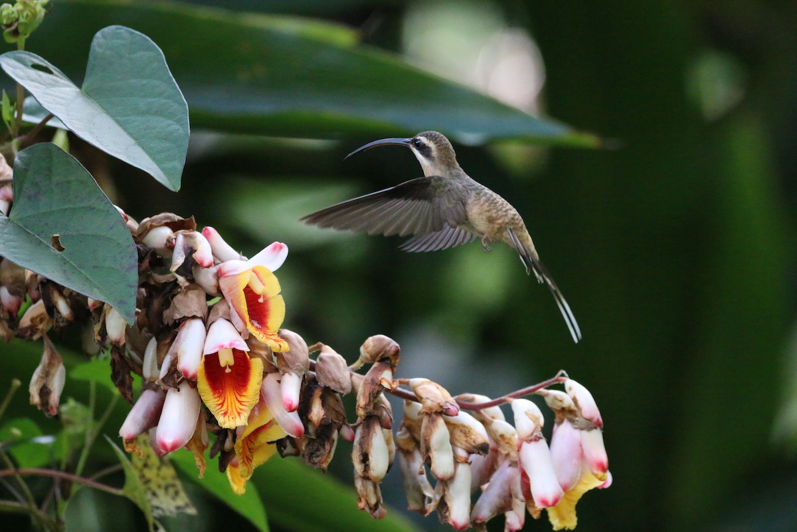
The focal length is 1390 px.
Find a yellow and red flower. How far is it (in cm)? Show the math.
Pixel: (228, 376)
Opposite edges: (222, 318), (234, 427)
Apparent size = sqrt((234 - 222)**2 + (427 - 318)**2) = 110 px
Physical size ~ 4.6 cm
Distance from the camera = focal length * physical size / apparent size = 1390 * 4.6 / 110 = 58.1 cm
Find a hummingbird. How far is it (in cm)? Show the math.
Pixel: (440, 212)
Opposite edges: (344, 159), (576, 322)
Apparent size = sqrt((576 - 344)**2 + (322 - 159)**2) = 284 px
Physical size ~ 14.5 cm
Distance from the camera = focal length * physical size / apparent size = 1390 * 14.5 / 284 = 71.0 cm
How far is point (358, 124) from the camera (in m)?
0.921
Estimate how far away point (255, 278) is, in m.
0.594
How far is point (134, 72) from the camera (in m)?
0.617
